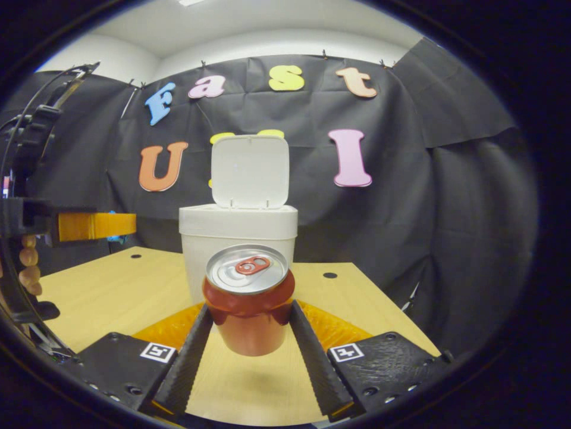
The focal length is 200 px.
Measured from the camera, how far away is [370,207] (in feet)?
2.521

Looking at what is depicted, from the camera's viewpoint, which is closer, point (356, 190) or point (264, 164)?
point (264, 164)

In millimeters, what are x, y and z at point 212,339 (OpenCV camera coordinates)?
(-140, 300, 295)

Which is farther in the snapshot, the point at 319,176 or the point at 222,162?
the point at 319,176

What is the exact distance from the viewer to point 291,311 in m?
0.125

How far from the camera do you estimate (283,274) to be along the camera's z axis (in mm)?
111

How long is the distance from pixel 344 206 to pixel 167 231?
2.752ft

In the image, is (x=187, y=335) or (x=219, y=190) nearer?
(x=187, y=335)

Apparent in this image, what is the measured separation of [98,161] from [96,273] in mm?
796

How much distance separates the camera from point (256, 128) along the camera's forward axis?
78.8 centimetres

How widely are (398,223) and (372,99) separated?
2.304ft

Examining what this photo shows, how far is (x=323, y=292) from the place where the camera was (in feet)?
1.796

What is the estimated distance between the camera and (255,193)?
0.457 meters

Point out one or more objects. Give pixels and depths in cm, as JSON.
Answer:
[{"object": "bin", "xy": [238, 238], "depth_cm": 27.8}, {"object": "red pop can", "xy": [248, 304], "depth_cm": 9.5}]

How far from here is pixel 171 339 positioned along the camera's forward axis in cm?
6.5

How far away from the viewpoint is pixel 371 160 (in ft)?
2.430

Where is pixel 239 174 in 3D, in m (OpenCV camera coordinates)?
(-0.110, -0.112, 0.446)

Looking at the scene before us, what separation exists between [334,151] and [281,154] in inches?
16.55
